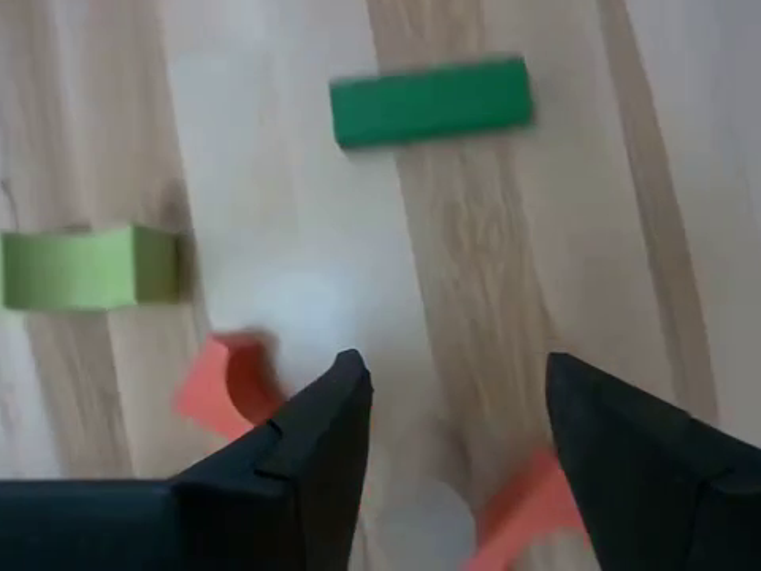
- How far must the end effector travel sideways and vertically to aim directly at the orange arch block at column 229, row 381 (inches)? Reply in plain English.
- Adjust 2.9 in left and 1.5 in down.
- gripper pushed 6 in where it points... still short of the orange arch block at column 229, row 381? (Y/N)
- N
